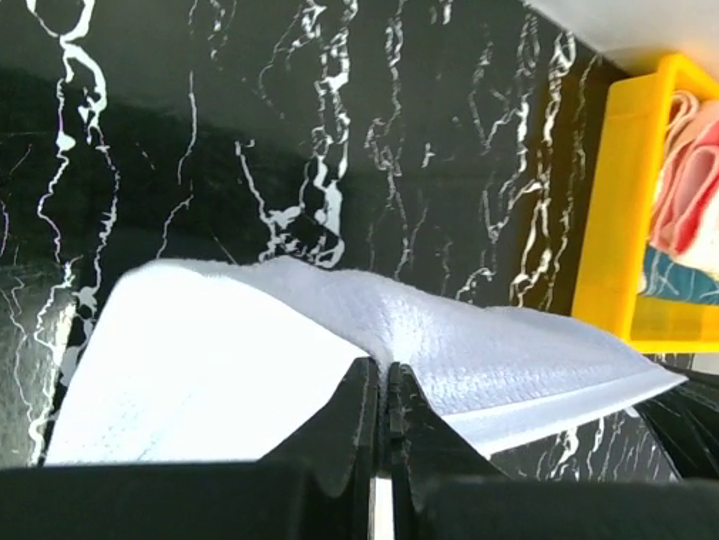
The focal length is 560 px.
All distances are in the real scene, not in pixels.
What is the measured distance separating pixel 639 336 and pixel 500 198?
0.208 metres

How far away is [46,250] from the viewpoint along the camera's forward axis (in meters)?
0.253

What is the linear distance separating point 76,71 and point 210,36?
0.066 m

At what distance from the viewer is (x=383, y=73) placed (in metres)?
0.347

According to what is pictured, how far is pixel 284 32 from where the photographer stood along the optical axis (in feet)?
1.005

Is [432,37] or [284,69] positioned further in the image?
[432,37]

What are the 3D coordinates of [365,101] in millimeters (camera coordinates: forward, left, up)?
(341, -4, 101)

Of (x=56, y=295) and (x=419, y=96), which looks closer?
(x=56, y=295)

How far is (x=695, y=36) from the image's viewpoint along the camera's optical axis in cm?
41.8

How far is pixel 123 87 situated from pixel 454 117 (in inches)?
8.40

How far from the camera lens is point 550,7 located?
1.379 feet

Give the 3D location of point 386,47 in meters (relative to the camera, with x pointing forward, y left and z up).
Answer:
(0.346, -0.017, 0.136)

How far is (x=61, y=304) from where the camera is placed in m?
0.258

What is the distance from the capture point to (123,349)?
0.256 meters

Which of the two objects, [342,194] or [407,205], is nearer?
[342,194]

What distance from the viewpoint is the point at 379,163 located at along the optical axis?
0.353 meters

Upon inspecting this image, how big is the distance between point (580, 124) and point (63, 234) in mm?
403

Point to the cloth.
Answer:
(219,366)
